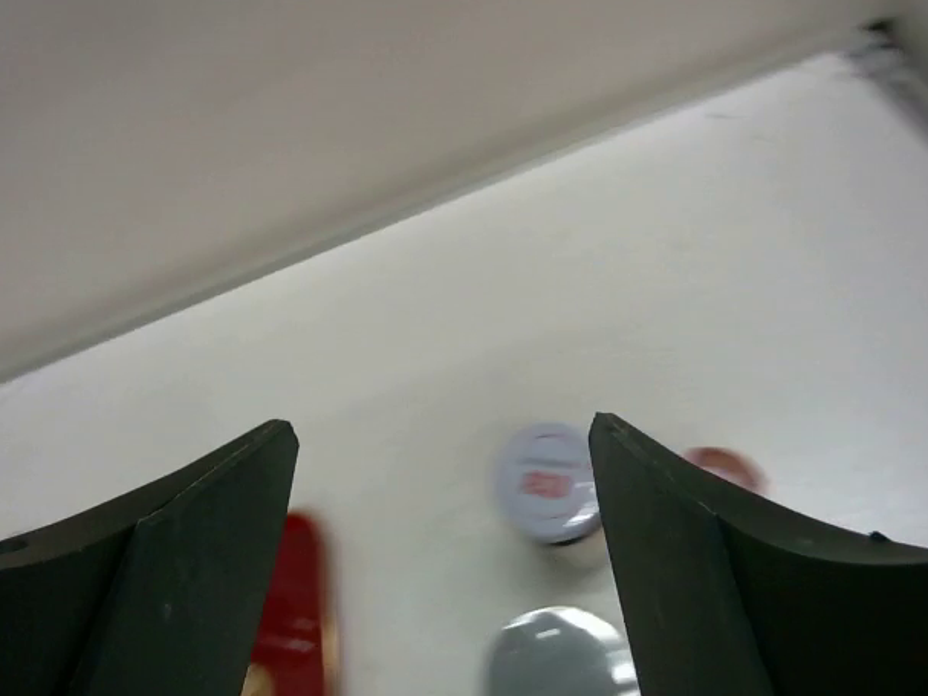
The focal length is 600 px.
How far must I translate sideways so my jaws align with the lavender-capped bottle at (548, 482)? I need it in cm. From here, 4.9 cm to the right.
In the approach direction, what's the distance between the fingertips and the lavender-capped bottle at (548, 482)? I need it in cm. 6.3 cm.
